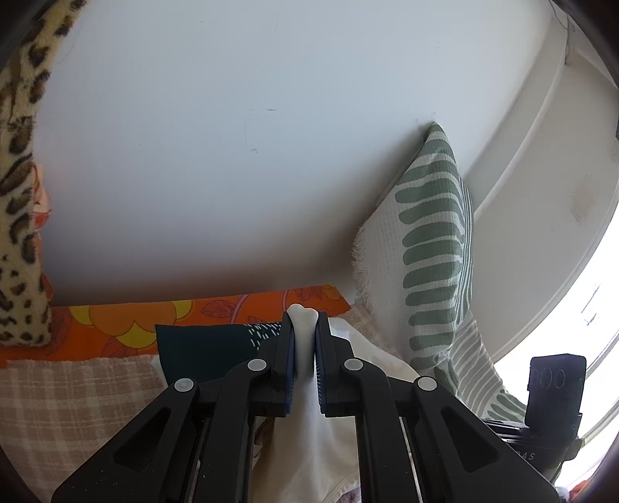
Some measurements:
the surface at 147,180 z-depth = 21 centimetres
camera-to-surface at 241,258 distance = 39 centimetres
nearest to cam (the surface at 455,364|the surface at 185,368) = the surface at 185,368
the surface at 203,367 depth estimate = 14 centimetres
